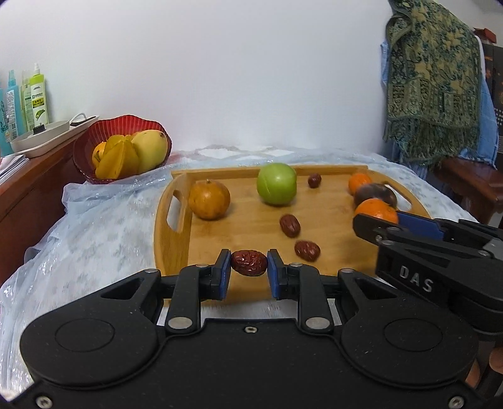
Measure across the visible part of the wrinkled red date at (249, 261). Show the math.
Real size: about 1.7 cm
Endpoints: (249, 249), (249, 276)
Size in the image = 276 - 249 = 27 px
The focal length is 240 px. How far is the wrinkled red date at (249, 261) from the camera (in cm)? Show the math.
Distance = focal length * real size / size in the image = 240 * 1.7 / 27 = 15.1 cm
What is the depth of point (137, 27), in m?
0.47
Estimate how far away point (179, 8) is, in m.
0.47
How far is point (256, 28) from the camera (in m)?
0.54
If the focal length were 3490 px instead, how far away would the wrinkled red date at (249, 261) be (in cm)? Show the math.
Distance = focal length * real size / size in the image = 3490 * 1.7 / 27 = 219.7 cm
